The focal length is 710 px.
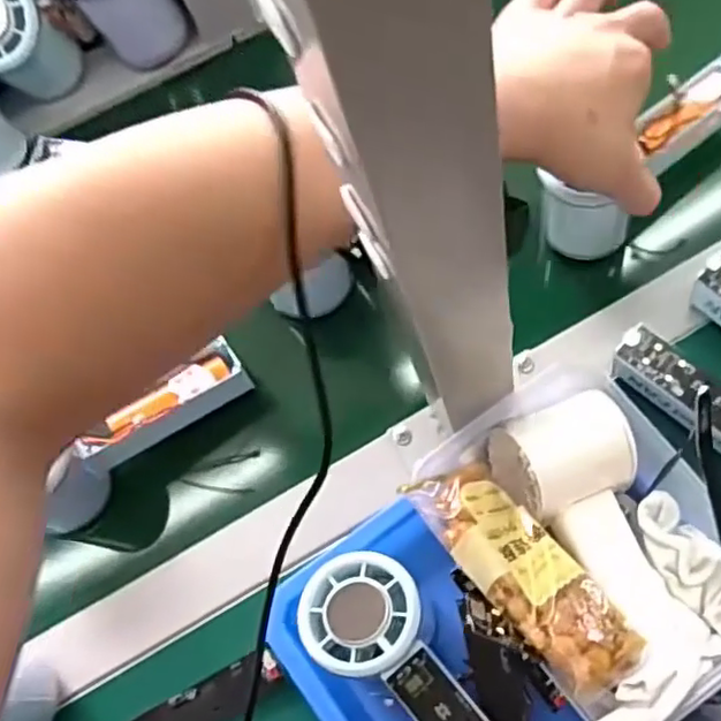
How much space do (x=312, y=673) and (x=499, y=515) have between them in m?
0.131

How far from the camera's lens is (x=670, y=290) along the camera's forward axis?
419 millimetres

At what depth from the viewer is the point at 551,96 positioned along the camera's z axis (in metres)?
0.341

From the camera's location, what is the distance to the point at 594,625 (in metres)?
0.288

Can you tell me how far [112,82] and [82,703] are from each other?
42.0cm

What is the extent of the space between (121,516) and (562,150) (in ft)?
1.079

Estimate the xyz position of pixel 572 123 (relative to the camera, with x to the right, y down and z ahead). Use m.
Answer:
(0.102, -0.106, 0.340)

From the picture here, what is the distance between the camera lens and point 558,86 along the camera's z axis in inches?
13.51

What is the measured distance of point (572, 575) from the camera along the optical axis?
0.304 meters

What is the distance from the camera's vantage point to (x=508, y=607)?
0.979 ft

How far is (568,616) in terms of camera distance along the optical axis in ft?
0.945

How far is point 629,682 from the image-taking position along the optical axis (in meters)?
0.275

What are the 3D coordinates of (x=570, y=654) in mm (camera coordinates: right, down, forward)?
(90, 126, 277)

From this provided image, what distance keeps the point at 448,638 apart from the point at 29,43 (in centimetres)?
43.8

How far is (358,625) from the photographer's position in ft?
1.072

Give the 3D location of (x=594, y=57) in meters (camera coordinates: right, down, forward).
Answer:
(0.115, -0.140, 0.351)
